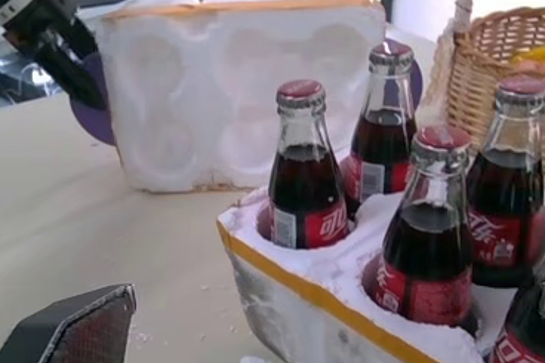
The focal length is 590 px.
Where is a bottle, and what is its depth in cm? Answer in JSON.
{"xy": [504, 181], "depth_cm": 31.6}
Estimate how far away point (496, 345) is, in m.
0.268
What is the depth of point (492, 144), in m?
0.314
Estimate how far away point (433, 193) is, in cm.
27.4
